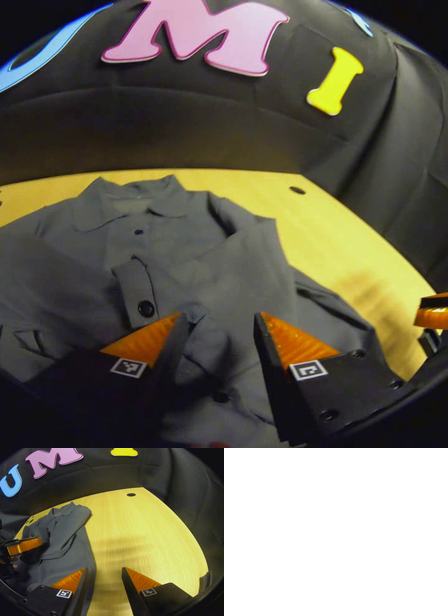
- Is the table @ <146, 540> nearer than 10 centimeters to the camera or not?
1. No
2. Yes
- 1
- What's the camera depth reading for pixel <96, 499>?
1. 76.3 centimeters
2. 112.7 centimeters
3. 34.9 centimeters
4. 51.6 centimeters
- 4
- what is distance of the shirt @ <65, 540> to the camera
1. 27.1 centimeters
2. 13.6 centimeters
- 1
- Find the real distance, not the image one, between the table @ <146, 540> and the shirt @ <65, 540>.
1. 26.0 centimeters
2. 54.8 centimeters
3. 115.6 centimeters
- 1
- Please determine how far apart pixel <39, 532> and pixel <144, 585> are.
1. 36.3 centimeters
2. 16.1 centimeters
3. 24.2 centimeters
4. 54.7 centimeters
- 1
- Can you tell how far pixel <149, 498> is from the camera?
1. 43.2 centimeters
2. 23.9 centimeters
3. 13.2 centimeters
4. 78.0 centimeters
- 1
